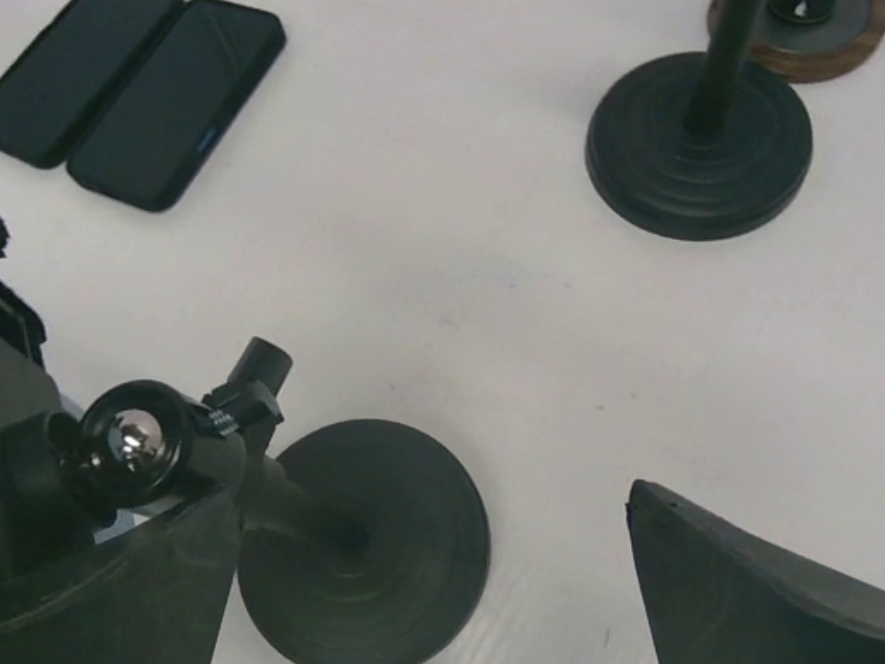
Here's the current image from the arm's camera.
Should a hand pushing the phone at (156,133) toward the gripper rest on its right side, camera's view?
no
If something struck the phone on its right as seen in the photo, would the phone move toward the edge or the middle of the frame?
the edge
